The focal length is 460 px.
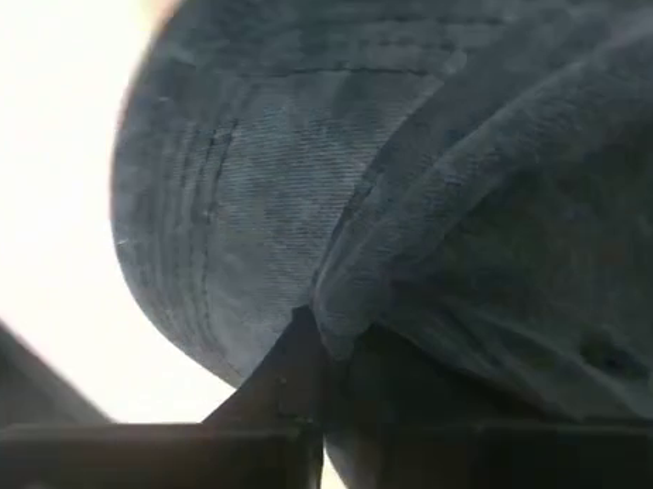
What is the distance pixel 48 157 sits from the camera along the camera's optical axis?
0.181 m

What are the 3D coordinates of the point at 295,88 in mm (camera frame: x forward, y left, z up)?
(110, 8, 37)

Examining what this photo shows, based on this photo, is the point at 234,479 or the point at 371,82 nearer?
the point at 234,479

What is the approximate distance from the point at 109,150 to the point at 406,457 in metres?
0.158

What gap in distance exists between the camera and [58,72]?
0.527ft

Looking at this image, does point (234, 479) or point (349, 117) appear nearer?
point (234, 479)

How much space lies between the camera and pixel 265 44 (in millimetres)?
110

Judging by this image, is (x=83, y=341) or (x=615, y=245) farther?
(x=83, y=341)

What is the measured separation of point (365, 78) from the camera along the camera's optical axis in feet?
0.347

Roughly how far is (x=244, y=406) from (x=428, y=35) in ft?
0.282

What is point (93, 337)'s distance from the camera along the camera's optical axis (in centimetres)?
22.7

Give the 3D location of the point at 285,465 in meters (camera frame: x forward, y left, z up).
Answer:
(0.034, 0.003, -0.017)

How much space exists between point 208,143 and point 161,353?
134mm

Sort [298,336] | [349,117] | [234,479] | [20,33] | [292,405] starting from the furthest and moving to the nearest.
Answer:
[20,33] → [349,117] → [298,336] → [292,405] → [234,479]

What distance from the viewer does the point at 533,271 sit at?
0.354 feet

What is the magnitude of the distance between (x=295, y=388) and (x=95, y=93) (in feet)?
0.475

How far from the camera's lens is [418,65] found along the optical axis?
10.3 cm

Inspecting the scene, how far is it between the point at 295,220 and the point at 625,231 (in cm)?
7.4

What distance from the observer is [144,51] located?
14.6 cm

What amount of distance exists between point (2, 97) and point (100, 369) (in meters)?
0.144

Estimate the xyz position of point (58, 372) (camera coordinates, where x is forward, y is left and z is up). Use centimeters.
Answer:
(25.3, 15.8, -7.6)

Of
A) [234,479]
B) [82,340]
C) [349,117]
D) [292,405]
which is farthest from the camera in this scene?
[82,340]

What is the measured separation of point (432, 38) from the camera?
10.2 cm
